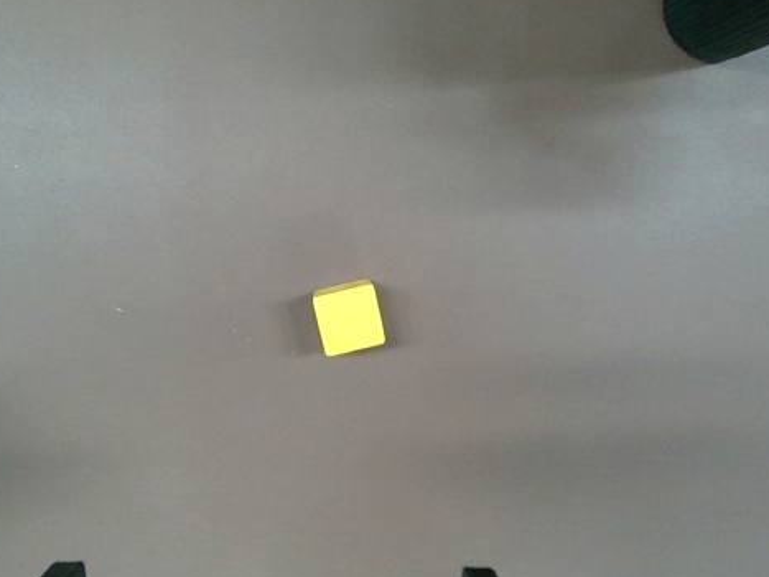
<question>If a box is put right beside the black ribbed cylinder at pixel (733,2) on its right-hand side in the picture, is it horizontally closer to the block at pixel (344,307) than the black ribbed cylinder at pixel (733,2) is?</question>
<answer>No.</answer>
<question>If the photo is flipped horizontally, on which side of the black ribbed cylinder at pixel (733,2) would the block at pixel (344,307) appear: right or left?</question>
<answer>Right.</answer>
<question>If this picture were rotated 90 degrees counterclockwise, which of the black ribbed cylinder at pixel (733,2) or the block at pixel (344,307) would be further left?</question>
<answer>The black ribbed cylinder.</answer>
